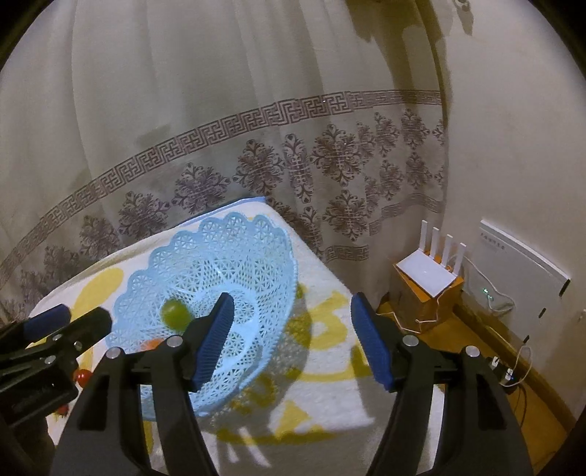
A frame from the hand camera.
**Please report the distance between the lens and the spot at pixel 377,397. Give it in centimeters.**
Around 12.2 centimetres

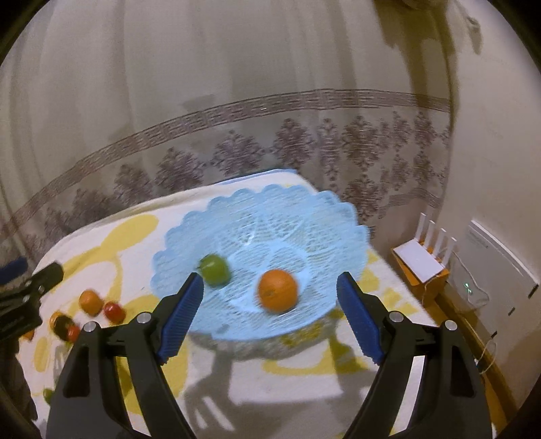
**Please report the distance between the lens and the spot at pixel 434,234. Give it in centimeters.**
Around 68.7 centimetres

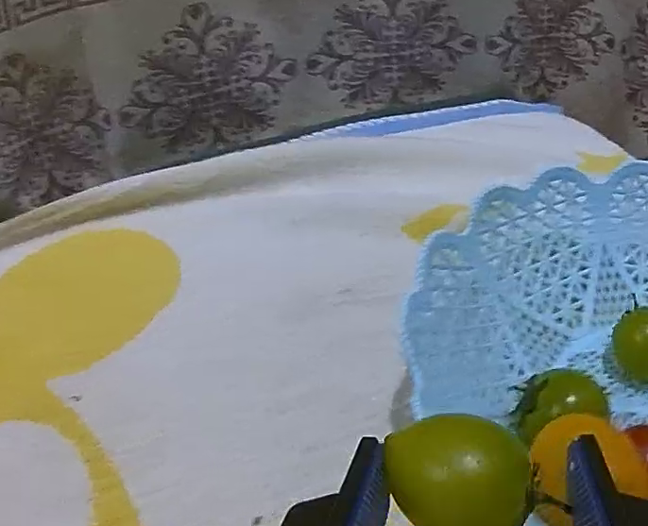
**Please report the distance between the lens and the spot at pixel 238,180. Give it in centimeters.**
Around 38.4 centimetres

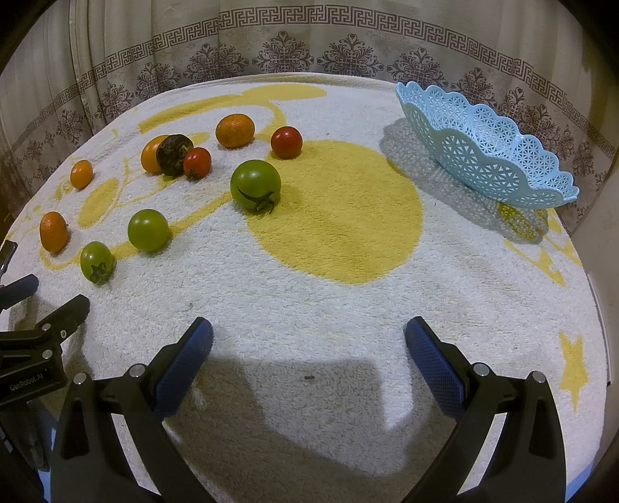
**Please report the distance between the lens and the spot at pixel 263,373. Give it in centimeters.**
Around 9.8 centimetres

